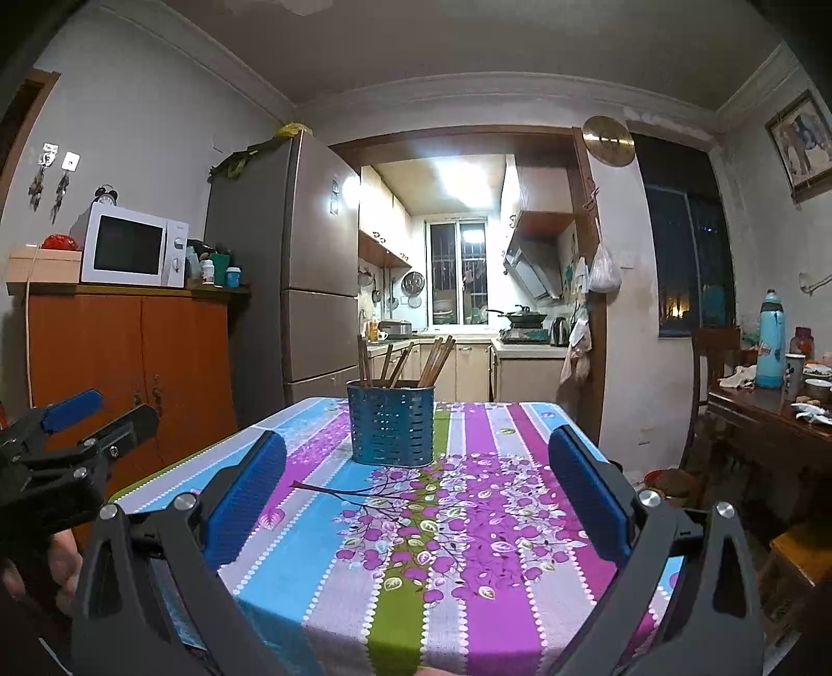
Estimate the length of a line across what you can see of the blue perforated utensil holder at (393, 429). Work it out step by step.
True size: about 14.0 cm
Edge pixels: (351, 424), (432, 424)
Apparent size = 432 - 351 = 81 px
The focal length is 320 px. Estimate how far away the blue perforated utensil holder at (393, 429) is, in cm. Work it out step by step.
Depth = focal length * true size / apparent size = 320 * 14.0 / 81 = 55.3 cm
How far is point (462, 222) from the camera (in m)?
3.809
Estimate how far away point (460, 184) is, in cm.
286.7
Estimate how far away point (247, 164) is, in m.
1.161
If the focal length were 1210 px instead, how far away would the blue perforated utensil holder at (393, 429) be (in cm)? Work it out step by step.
Depth = focal length * true size / apparent size = 1210 * 14.0 / 81 = 209.1 cm
